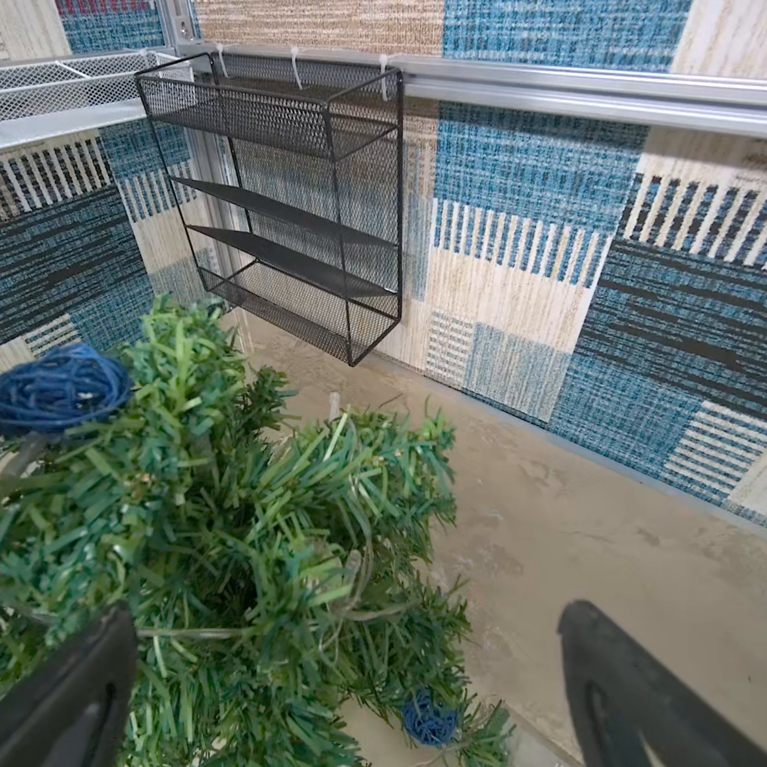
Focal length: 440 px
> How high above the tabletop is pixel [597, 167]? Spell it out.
Thirty-one centimetres
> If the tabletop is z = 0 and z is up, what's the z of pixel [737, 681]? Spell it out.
Zero centimetres
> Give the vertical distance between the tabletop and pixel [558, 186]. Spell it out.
Twenty-nine centimetres
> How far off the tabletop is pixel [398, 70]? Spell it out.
Thirty-eight centimetres
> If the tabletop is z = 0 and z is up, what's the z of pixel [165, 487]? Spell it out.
Thirty-four centimetres
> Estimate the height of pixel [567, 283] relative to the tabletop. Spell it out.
Nineteen centimetres
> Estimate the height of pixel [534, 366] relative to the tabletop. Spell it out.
Seven centimetres
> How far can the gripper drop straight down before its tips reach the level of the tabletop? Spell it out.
Thirty-five centimetres
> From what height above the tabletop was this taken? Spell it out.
Forty-five centimetres
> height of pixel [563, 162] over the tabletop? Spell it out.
Thirty-one centimetres
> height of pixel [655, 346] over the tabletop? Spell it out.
Fourteen centimetres
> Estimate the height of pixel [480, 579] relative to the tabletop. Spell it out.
Zero centimetres
